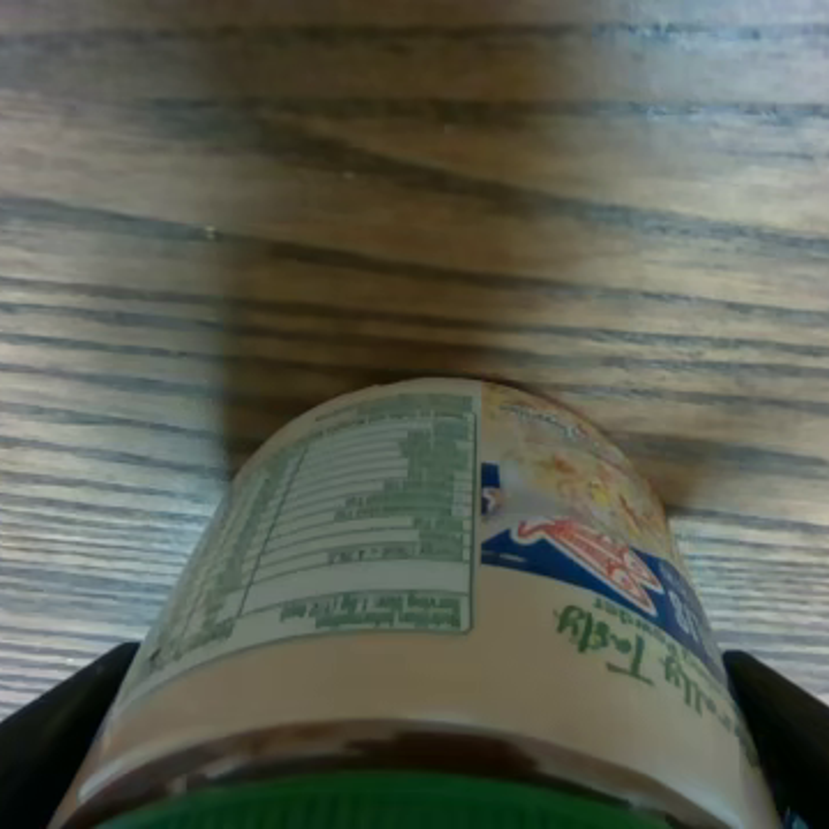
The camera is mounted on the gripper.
Question: What depth would a depth sensor at the camera report for the green lid?
(A) 0.05 meters
(B) 0.10 meters
(C) 0.03 meters
(D) 0.02 meters
Answer: A

